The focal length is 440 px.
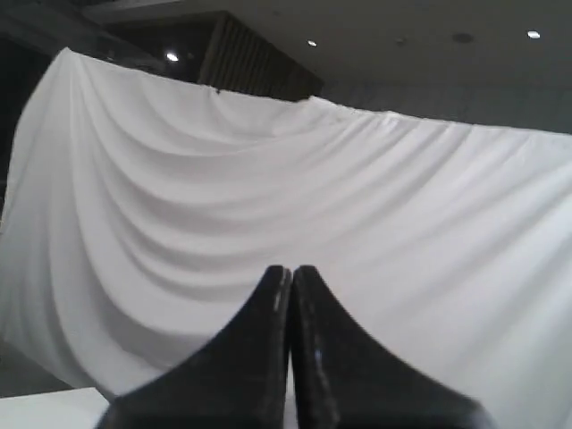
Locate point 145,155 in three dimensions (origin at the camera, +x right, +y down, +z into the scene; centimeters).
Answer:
(-34.0, -10.0, 107.5)

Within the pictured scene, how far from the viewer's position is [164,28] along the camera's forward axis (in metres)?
3.559

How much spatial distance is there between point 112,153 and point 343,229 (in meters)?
0.630

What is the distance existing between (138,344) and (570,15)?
215.6 centimetres

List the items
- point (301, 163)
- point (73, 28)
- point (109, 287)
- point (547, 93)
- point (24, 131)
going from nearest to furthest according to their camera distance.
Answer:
point (301, 163), point (109, 287), point (24, 131), point (547, 93), point (73, 28)

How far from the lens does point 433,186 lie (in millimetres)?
765

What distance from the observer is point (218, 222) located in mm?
955

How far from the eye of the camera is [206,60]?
3189 millimetres

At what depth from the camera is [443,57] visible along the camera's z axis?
267.5cm

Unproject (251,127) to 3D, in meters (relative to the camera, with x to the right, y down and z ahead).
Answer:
(-0.076, -0.158, 0.998)

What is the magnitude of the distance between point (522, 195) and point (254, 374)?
29.51 inches

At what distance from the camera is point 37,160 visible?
3.804 ft

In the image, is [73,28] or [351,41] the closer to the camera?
[351,41]

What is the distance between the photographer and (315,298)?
0.095m

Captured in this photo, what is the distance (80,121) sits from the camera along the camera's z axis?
3.668ft

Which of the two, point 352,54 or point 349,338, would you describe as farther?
point 352,54

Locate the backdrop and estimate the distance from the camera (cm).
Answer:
(401,223), 78.2 cm

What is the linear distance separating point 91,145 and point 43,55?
8.904 feet
